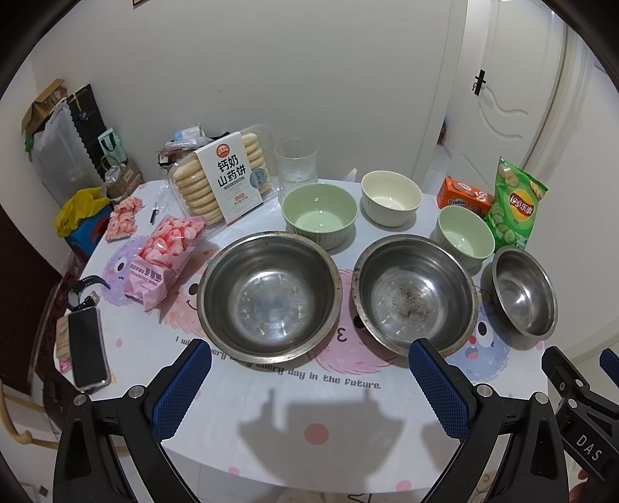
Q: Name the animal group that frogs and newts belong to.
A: Amphibians
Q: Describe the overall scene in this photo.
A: A white table with a cartoon-patterned cover stands in a room with pale walls and a door behind it. Metal and ceramic bowls, packaged snacks and a few personal items are spread across it. Black gripper arms with blue pads reach in from the bottom of the view.
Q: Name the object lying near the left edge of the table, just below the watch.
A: It is a smartphone with a dark screen.
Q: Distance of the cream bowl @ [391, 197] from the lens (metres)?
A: around 0.450 m
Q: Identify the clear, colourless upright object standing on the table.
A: It is a transparent drinking cup.
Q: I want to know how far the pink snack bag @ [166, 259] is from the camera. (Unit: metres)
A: around 0.322 m
